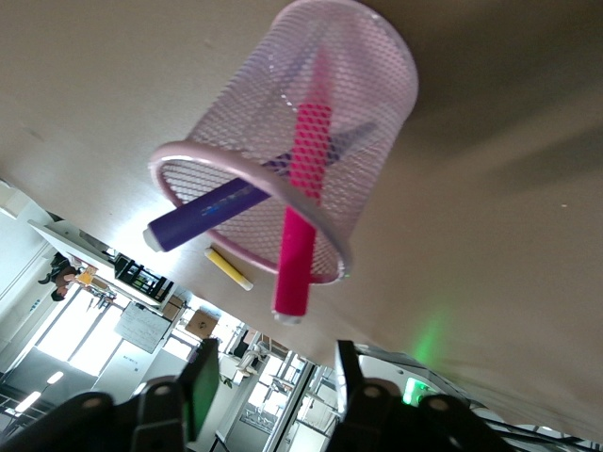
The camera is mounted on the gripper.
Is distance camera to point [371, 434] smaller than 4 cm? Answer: no
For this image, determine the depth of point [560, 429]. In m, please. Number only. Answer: 0.562
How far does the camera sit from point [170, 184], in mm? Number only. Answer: 157
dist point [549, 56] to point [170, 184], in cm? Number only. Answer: 15.8
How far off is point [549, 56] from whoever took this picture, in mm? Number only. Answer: 135
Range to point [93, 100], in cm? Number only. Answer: 33.8
